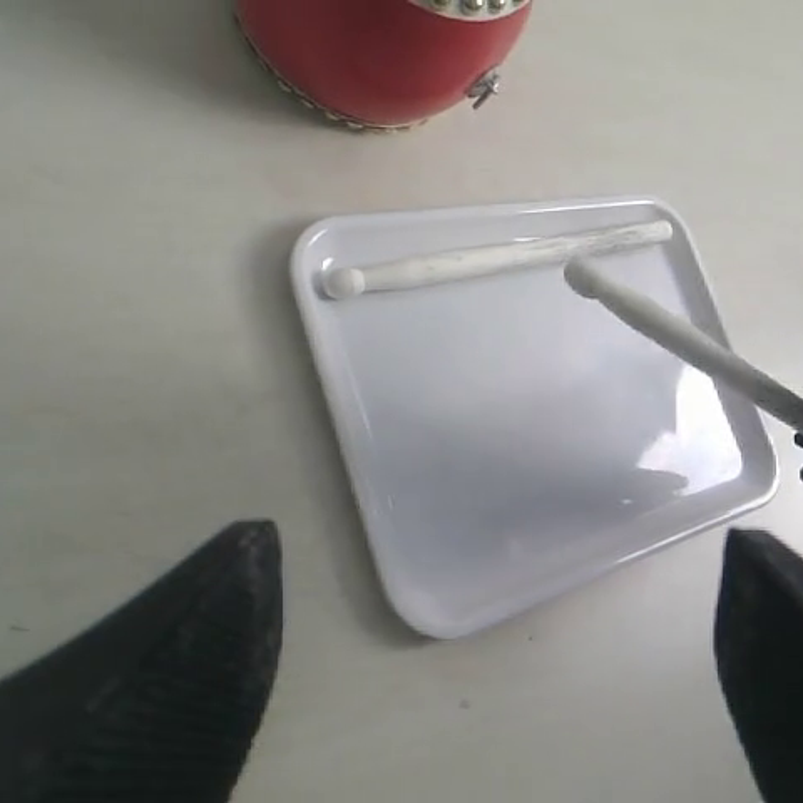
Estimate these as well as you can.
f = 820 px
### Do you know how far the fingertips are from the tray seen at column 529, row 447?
approx 288 mm

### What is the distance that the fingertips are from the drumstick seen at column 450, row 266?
302 mm away.

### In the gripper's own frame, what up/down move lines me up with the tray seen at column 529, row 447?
The up/down move of the end effector in its own frame that lines it up with the tray seen at column 529, row 447 is 109 mm down.

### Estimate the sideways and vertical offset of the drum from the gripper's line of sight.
56 mm to the left and 69 mm up in the end effector's frame.

